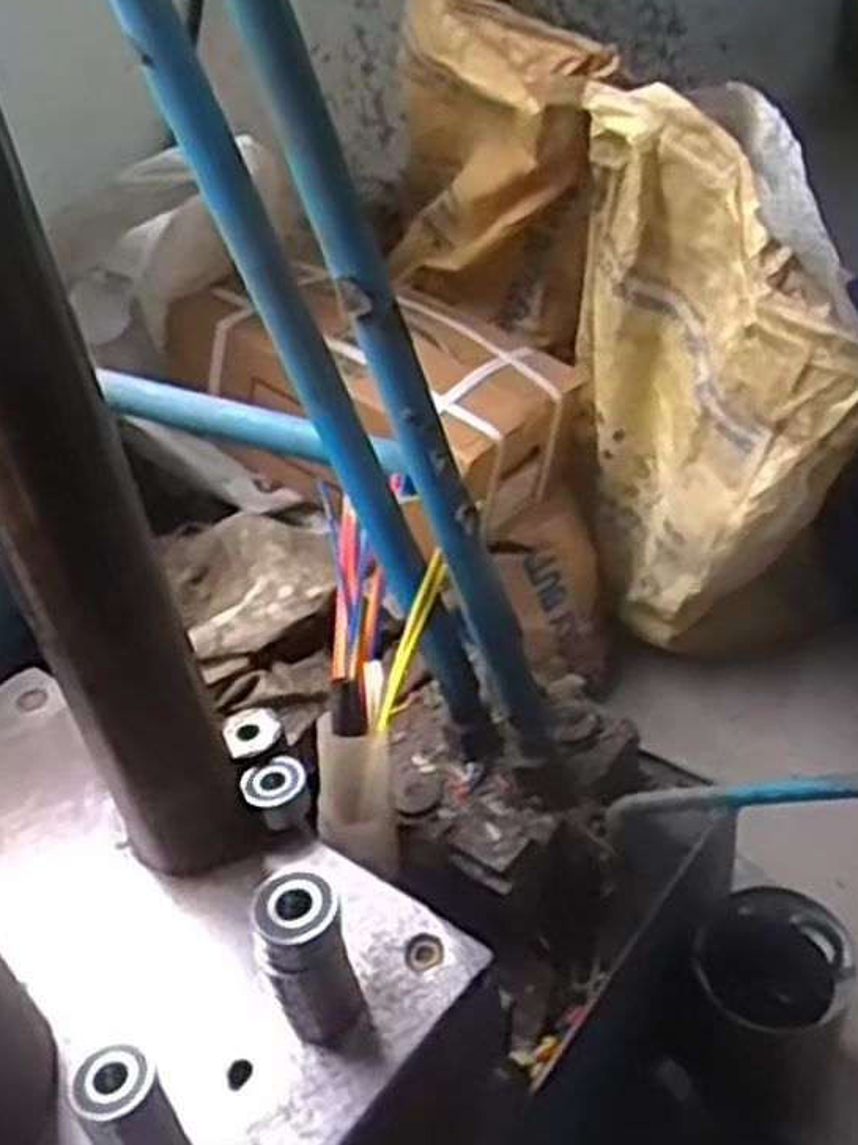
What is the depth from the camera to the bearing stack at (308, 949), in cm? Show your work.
Edge pixels: (283, 871), (328, 1049)
Real span parallel to the image plane ≈ 8.6 cm
Apparent span = √((328 − 283)² + (1049 − 871)²) = 184 px
Focal length ≈ 1200 px
Distance from the camera = focal length × real span ÷ apparent span = 1200 × 8.6 ÷ 184 = 56.1 cm
